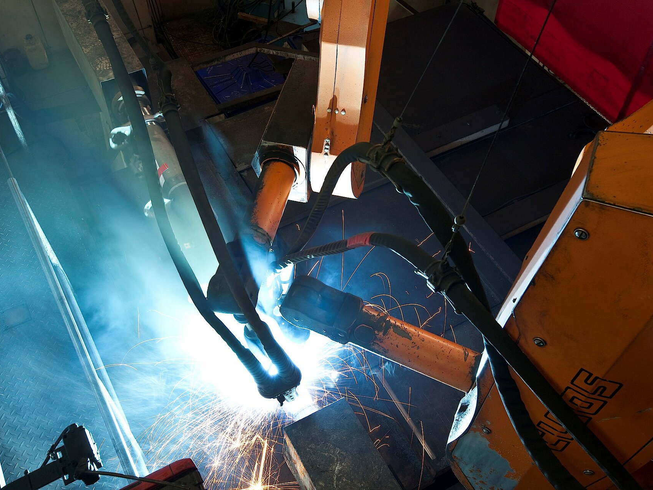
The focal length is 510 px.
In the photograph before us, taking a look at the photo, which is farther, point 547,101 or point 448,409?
point 547,101

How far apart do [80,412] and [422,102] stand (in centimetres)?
315

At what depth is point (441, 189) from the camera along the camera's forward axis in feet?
10.7

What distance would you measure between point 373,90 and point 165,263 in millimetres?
1783

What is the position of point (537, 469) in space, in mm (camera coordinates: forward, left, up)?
(1402, -586, -622)

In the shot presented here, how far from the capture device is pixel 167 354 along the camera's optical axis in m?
2.80

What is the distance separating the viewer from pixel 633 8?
351cm

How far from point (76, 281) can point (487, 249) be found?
257 centimetres

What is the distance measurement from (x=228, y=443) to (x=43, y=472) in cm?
103

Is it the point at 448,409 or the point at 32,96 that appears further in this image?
the point at 32,96

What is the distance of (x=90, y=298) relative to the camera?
3.12 m

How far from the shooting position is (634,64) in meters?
3.67

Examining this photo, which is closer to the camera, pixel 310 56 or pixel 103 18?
pixel 103 18

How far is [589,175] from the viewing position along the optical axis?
0.93m

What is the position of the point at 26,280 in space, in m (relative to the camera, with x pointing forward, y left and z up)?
(3.48, 2.06, -0.24)

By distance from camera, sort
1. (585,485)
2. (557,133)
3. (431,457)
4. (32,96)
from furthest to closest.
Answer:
(32,96) > (557,133) > (431,457) > (585,485)

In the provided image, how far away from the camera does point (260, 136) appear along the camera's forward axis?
355 centimetres

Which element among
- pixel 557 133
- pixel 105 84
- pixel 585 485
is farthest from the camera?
pixel 557 133

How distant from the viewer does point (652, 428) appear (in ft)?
3.75

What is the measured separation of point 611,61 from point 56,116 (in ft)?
14.5

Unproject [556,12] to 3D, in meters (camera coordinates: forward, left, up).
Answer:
(4.13, -1.89, 1.90)

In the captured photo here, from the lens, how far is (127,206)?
347 centimetres

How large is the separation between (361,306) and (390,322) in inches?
5.1
